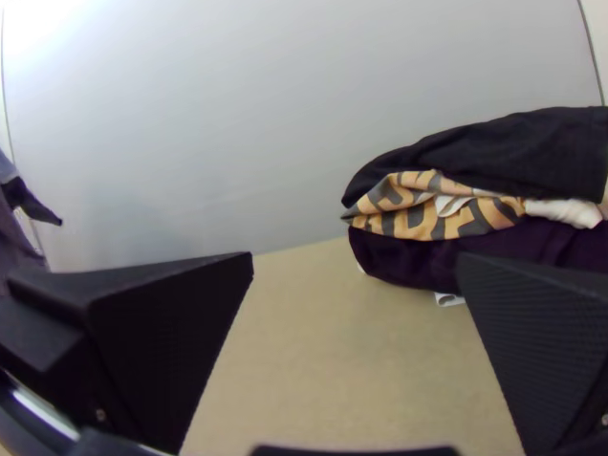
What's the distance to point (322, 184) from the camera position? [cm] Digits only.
68.0
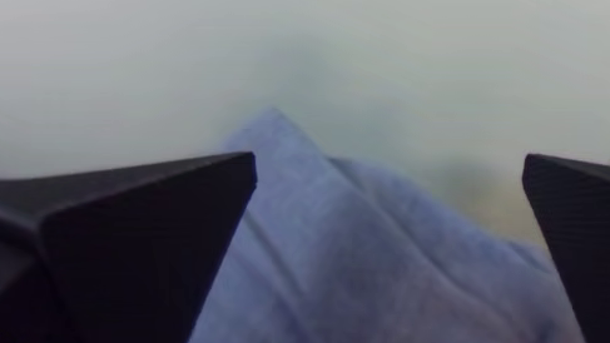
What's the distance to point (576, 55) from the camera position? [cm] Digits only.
38.2
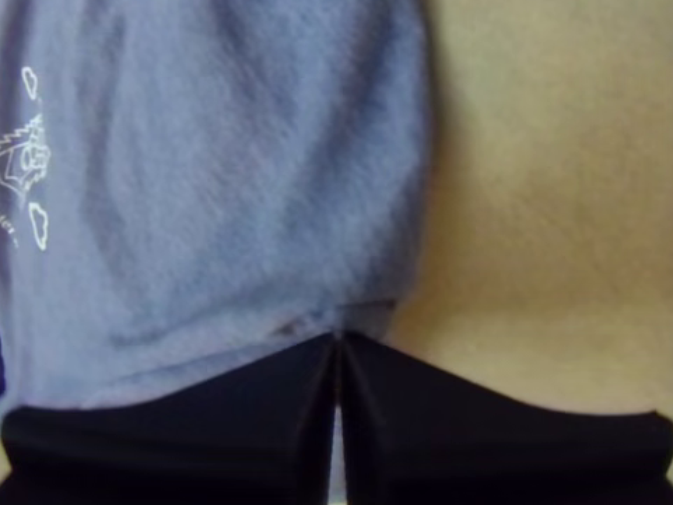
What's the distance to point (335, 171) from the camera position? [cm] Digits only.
10.8
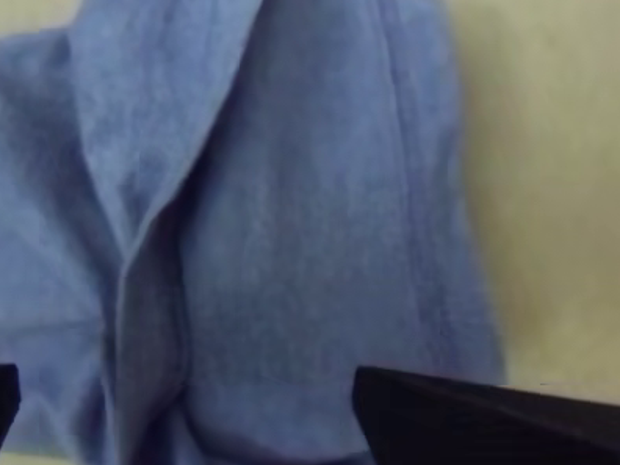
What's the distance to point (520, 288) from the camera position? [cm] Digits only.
18.1
